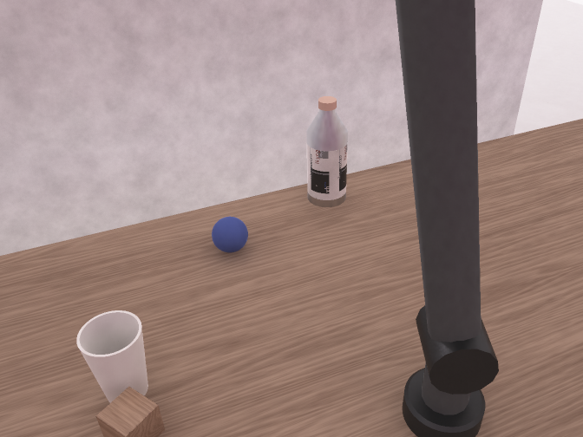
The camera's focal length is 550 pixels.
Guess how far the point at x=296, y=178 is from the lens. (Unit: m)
1.463 m

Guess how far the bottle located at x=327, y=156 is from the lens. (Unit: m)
0.913 m

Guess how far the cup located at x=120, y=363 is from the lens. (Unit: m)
0.594 m

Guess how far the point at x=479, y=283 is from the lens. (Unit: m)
0.488 m

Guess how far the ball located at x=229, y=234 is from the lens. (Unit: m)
0.838 m

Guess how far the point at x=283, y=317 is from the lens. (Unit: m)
0.753 m

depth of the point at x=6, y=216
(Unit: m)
1.225 m

